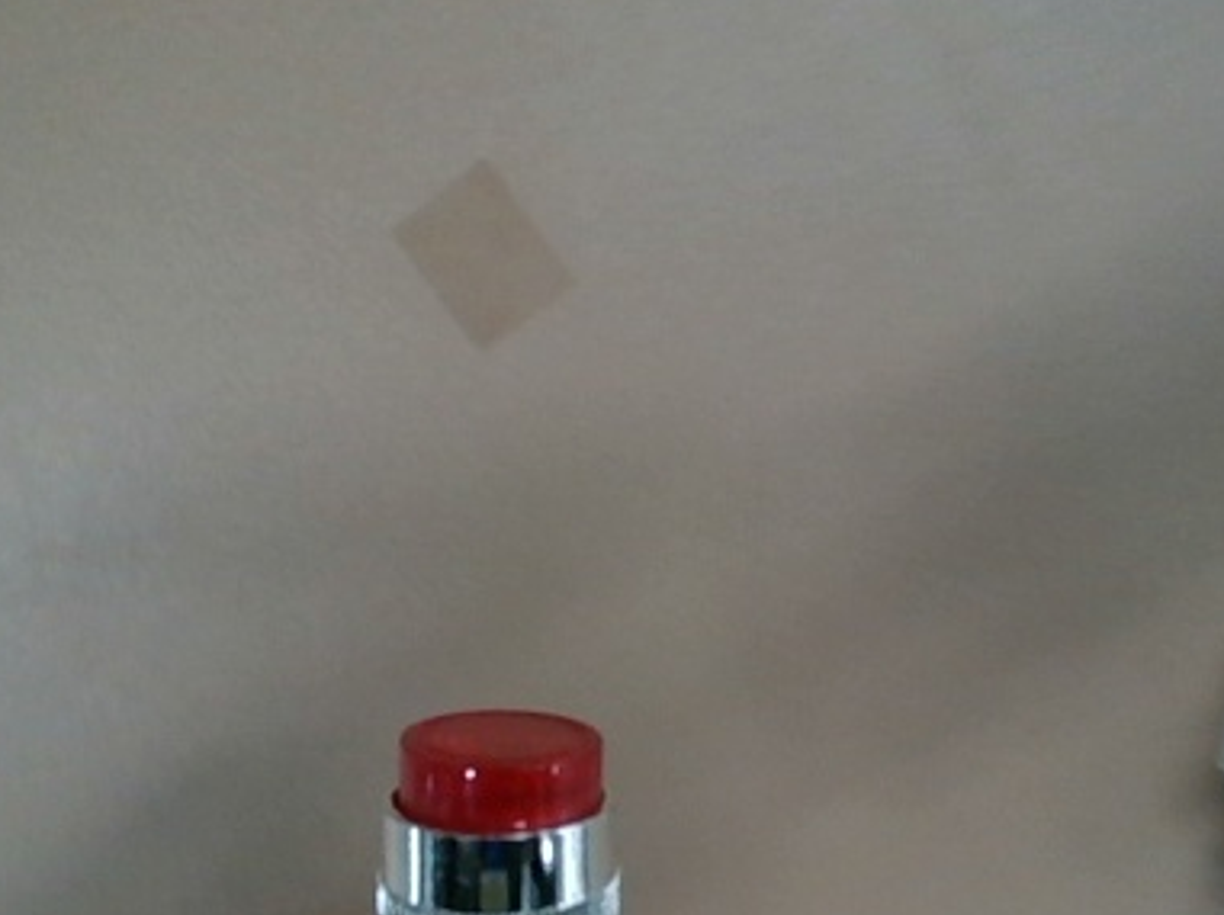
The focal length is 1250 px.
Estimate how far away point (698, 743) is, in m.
0.27
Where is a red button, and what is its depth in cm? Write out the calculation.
Position in the image: (483, 772)
Edges: (403, 772), (602, 772)
Apparent size = 602 - 403 = 199 px
Actual size ~ 2.3 cm
Depth = focal length * actual size / apparent size = 1250 * 2.3 / 199 = 14.4 cm
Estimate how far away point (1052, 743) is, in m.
0.27
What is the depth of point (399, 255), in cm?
24.5
